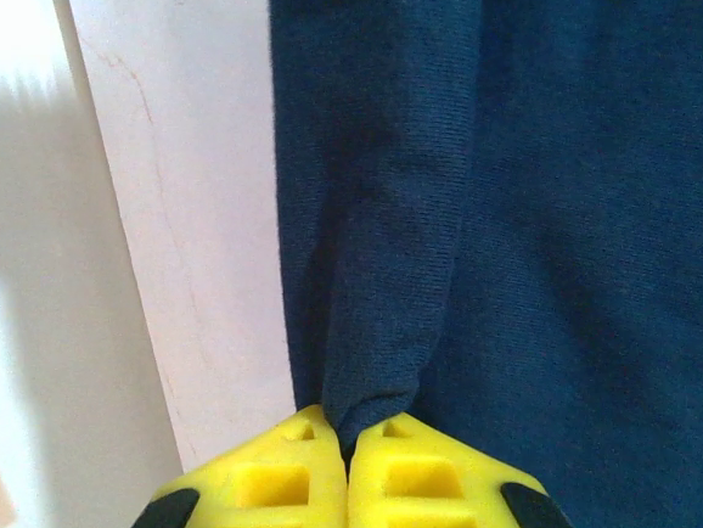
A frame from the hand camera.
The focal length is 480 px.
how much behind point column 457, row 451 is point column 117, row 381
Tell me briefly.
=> by 12.3 in
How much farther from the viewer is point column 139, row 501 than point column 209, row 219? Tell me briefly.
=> Roughly 3.2 in farther from the camera.
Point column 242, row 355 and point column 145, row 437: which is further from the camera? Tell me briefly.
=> Point column 145, row 437 is the more distant one.
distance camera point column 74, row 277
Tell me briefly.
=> Depth: 14.5 in.
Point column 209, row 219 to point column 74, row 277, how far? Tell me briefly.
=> I get 5.6 in.
